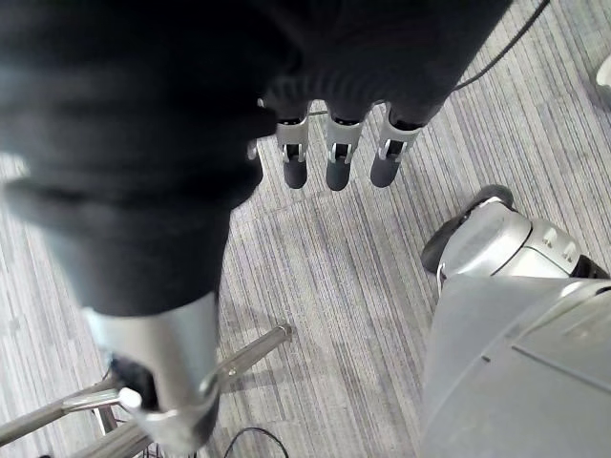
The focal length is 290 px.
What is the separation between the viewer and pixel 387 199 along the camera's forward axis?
1.950 feet

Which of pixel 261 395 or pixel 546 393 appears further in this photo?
pixel 261 395

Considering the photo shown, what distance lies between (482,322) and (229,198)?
0.18 m

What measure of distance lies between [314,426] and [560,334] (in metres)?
0.66

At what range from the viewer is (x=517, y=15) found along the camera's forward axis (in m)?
0.52

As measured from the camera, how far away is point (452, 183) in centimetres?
55.9

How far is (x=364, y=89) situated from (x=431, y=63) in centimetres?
1.7

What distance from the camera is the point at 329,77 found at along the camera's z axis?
7.2cm

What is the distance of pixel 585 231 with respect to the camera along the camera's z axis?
0.49 metres

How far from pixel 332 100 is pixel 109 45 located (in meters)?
0.07

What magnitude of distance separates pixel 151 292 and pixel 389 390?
25.86 inches

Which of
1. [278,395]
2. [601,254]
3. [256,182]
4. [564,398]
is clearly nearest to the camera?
[256,182]

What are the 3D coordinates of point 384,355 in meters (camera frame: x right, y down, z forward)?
(0.183, 0.243, 0.603)

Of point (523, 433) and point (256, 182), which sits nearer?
point (256, 182)

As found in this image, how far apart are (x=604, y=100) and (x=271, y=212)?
649 millimetres

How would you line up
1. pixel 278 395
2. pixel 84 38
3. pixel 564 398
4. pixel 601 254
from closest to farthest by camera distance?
pixel 84 38 → pixel 564 398 → pixel 601 254 → pixel 278 395

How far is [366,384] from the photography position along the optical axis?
61.6cm

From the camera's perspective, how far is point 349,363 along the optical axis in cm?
62.6

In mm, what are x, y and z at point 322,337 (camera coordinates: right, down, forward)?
(57, 219, 644)

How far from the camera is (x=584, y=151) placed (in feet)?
1.62

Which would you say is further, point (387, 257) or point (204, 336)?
point (387, 257)

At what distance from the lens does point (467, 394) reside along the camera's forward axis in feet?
0.45

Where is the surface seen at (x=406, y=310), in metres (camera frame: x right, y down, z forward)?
(0.223, 0.145, 0.587)
